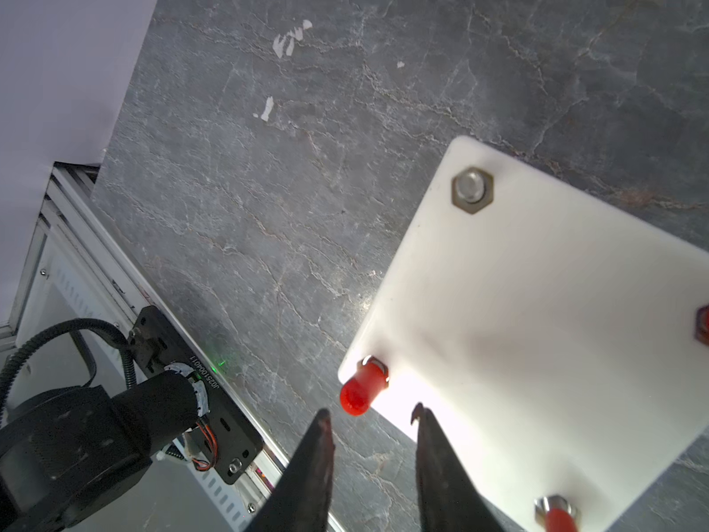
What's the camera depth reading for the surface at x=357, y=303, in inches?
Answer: 9.8 inches
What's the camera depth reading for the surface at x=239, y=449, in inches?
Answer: 12.6 inches
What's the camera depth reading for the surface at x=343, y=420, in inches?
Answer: 10.7 inches
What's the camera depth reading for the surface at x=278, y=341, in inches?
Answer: 11.4 inches
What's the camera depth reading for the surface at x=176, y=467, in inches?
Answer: 14.9 inches
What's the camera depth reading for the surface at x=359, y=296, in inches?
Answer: 9.7 inches
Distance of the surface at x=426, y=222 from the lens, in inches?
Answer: 4.3 inches
